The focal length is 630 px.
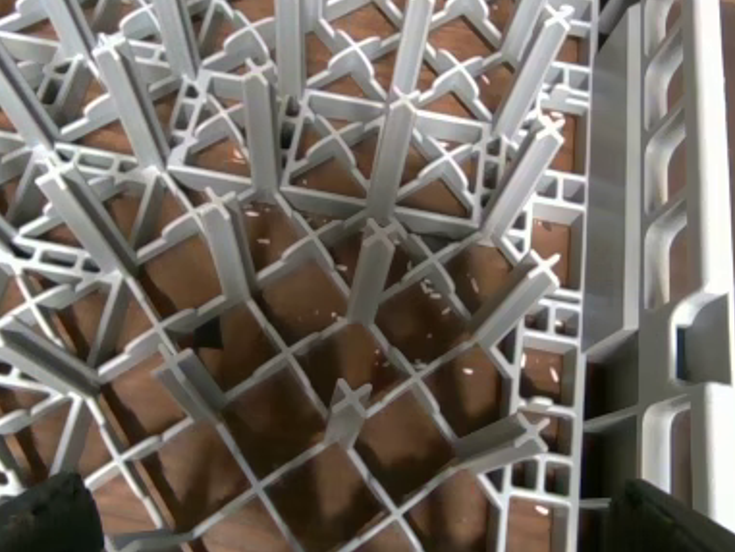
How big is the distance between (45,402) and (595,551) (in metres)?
0.23

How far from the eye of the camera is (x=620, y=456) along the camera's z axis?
23.7 cm

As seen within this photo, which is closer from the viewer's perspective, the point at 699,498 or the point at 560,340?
the point at 699,498

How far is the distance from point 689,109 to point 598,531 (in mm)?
164

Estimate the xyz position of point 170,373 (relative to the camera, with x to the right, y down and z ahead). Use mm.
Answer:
(-60, 30, 189)

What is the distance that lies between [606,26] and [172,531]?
32.1 cm

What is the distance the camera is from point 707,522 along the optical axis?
0.256 feet

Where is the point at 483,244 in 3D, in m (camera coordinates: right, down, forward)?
(0.054, -0.015, 0.296)

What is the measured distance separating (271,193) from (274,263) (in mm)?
33

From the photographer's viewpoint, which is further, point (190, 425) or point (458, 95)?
point (458, 95)

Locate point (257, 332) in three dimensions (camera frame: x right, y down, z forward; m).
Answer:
(-0.048, 0.025, 0.273)

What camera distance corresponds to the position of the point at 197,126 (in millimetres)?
297

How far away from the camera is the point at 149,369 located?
26.3 centimetres

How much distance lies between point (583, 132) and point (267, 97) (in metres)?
0.17

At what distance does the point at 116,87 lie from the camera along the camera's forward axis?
0.23 metres

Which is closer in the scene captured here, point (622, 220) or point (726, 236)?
point (726, 236)

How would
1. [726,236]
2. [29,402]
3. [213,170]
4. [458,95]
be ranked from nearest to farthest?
1. [726,236]
2. [29,402]
3. [213,170]
4. [458,95]

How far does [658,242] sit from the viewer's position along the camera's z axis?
0.24 metres

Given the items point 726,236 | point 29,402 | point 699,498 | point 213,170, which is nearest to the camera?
point 699,498

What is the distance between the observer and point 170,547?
0.771 feet

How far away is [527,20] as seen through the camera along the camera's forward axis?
0.31 metres

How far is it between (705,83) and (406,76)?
12.5 centimetres

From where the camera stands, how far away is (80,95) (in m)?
0.30
